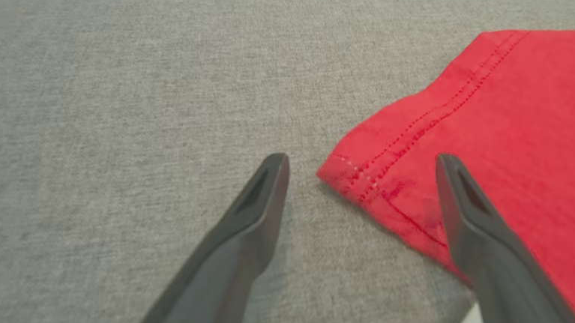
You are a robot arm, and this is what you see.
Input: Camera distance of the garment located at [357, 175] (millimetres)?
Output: About 112 mm
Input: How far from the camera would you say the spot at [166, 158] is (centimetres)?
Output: About 13.6 cm
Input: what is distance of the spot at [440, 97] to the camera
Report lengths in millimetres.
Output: About 139 mm
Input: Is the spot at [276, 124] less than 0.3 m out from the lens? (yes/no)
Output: Yes
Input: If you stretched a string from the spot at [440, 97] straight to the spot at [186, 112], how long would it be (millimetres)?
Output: About 101 mm
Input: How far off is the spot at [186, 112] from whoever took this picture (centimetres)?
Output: About 14.9 cm
